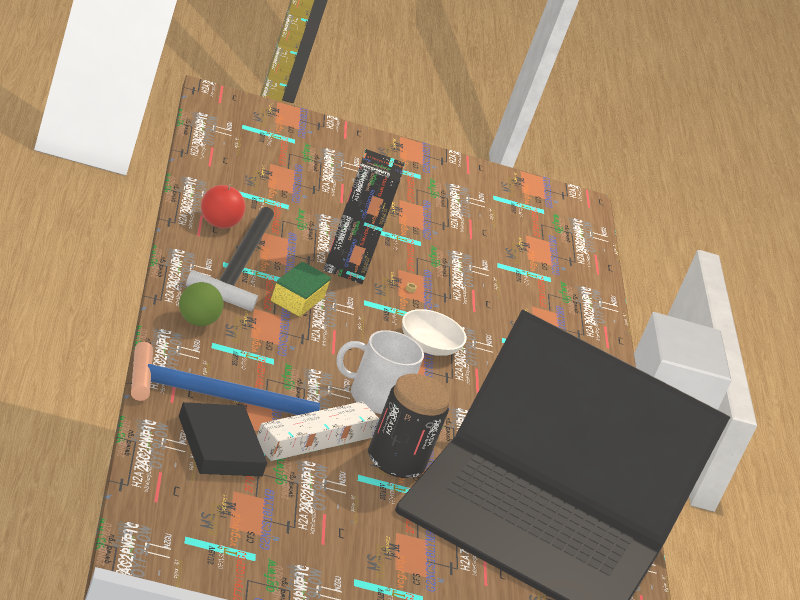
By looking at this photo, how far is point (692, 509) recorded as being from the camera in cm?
476.8

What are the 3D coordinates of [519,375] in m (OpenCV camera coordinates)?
(0.178, 0.112, 3.333)

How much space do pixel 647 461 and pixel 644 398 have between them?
0.093 meters

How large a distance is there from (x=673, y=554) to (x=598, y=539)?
1.419 metres

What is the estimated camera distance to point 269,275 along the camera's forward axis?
3.568m

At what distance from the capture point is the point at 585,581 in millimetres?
3138

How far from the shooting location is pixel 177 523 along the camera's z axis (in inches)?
117.41

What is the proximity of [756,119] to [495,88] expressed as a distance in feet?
2.855

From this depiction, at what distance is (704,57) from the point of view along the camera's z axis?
6829mm

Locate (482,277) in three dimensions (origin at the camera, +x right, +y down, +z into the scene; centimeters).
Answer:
(13.9, -3.8, 377.4)

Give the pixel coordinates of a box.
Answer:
(364, 216)

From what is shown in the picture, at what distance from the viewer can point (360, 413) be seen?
3.261 meters

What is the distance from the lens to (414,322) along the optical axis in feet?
11.687

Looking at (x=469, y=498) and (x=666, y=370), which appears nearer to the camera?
(x=469, y=498)

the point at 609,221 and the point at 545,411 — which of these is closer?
the point at 545,411

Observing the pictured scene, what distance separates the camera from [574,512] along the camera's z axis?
3.268 m

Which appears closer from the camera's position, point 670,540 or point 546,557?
point 546,557

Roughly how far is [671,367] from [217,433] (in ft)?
5.185
